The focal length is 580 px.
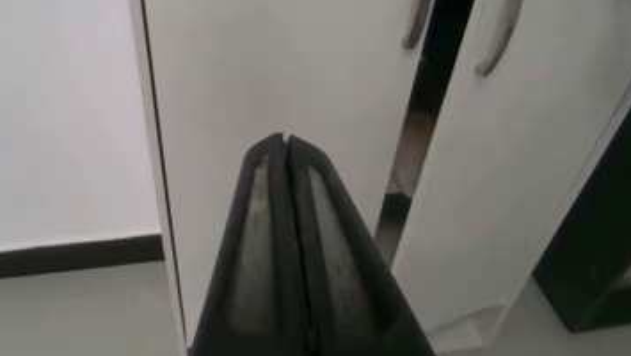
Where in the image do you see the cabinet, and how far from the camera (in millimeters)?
[276,48], 431 millimeters

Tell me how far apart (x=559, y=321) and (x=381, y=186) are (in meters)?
0.523

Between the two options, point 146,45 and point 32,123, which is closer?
point 146,45

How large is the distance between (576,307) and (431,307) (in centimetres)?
27.3

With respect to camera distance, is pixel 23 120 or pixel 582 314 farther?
pixel 582 314

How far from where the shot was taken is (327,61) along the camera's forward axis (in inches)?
17.86

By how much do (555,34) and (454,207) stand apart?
19.4cm

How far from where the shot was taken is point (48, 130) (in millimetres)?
716

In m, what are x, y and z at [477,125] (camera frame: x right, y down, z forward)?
(0.138, -0.046, 0.533)

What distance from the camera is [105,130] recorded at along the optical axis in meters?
0.739

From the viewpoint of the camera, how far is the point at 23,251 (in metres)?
0.844

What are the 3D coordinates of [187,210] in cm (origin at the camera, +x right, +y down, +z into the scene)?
(-11.8, 3.0, 52.3)

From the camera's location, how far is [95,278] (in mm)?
892

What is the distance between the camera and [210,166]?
1.614 feet

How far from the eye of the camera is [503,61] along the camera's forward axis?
0.488 meters

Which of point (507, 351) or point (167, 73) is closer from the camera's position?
point (167, 73)

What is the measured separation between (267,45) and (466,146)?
220 millimetres

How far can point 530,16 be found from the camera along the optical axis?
465 millimetres
